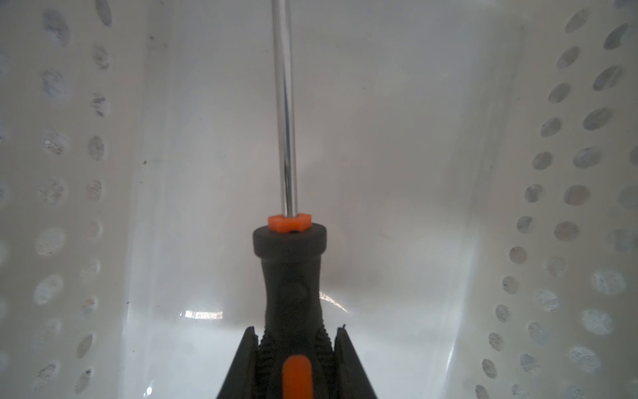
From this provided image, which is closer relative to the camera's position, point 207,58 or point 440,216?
point 207,58

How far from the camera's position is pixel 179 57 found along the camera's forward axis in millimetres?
97

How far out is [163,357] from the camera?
0.372 feet

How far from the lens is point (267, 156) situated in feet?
0.347

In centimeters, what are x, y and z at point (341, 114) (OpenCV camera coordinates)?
(1.5, -4.2, 10.7)

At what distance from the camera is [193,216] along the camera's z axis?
0.106m

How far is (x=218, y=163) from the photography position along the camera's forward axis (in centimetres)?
10.4

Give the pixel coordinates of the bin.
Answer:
[569, 193]

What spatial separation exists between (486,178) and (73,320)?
191mm

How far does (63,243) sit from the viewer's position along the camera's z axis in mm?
73

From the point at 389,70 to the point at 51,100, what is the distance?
0.124 m

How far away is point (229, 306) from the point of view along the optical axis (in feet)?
0.373

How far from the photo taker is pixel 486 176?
119mm

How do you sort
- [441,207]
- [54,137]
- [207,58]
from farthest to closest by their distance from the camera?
[441,207] → [207,58] → [54,137]

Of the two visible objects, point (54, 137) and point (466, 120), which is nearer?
point (54, 137)

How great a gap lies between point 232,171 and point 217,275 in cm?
4.8

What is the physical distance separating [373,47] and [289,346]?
12.2 cm

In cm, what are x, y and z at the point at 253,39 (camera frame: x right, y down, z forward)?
(-2.5, -7.0, 9.9)
